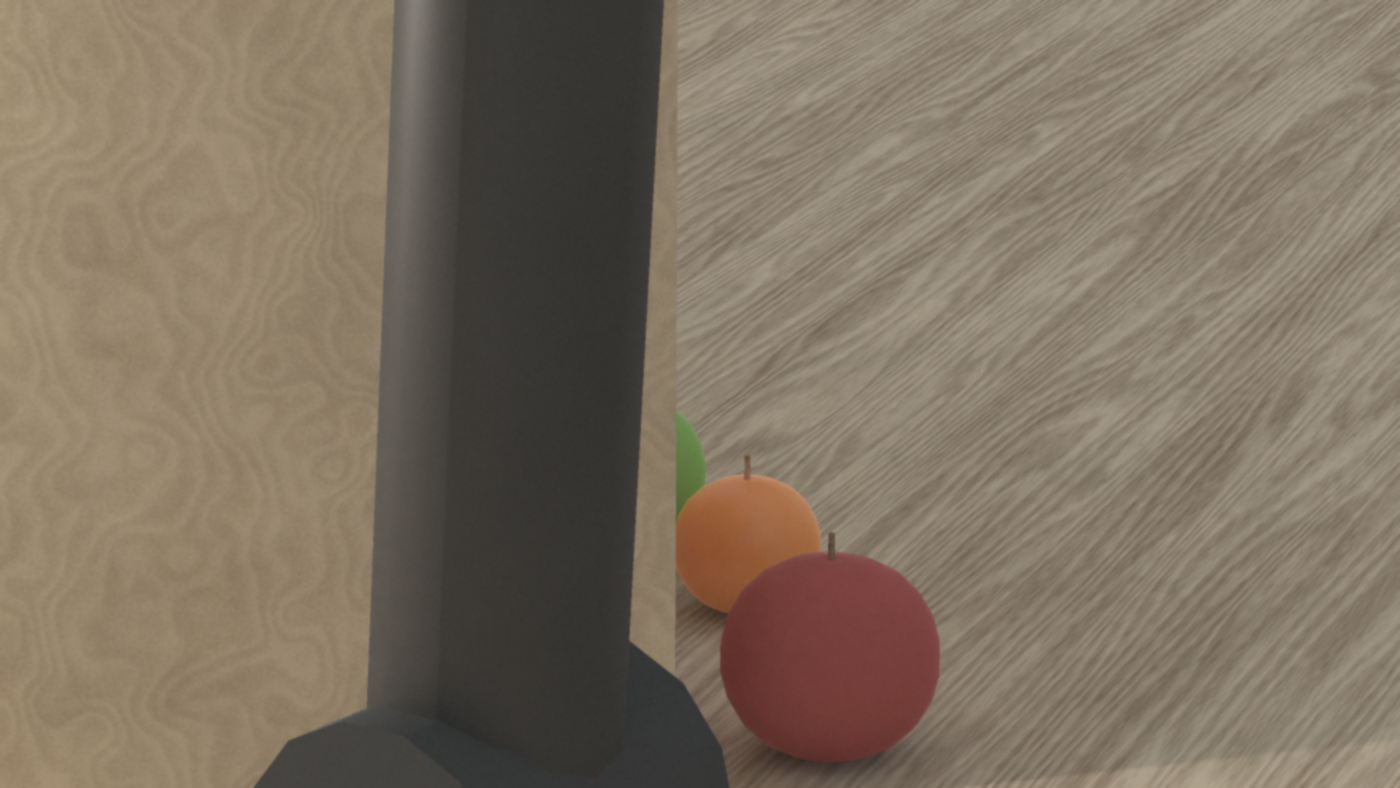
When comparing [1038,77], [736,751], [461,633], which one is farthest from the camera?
[1038,77]

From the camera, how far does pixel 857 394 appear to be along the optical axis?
2.597m

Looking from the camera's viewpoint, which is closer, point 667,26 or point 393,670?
point 393,670

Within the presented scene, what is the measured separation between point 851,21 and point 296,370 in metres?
1.456

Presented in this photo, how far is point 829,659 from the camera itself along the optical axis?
2.069 meters

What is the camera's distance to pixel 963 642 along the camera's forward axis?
7.377ft

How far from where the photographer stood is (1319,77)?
3249 mm

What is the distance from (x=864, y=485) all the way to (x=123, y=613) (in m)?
0.554

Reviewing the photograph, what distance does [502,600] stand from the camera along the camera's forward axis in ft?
5.375

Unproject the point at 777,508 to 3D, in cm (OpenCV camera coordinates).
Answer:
(3.1, 4.6, 225.7)

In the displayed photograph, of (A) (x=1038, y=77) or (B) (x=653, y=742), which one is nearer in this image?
(B) (x=653, y=742)

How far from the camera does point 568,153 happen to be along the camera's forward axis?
160.0 centimetres

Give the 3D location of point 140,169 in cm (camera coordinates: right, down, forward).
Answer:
(-19.2, -7.7, 193.6)

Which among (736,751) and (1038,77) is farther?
(1038,77)

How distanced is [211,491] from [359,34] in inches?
6.66

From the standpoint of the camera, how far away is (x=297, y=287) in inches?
77.22

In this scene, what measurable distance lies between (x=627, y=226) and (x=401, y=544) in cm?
11.6

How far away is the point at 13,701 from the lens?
1976 millimetres

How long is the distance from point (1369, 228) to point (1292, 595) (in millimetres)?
627

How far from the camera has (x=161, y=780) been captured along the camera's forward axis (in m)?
1.997

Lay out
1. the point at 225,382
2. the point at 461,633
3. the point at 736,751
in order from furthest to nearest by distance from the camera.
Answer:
the point at 736,751
the point at 225,382
the point at 461,633

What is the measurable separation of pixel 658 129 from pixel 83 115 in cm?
20.3

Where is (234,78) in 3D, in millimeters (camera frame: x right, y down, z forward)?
(-159, -108, 1936)
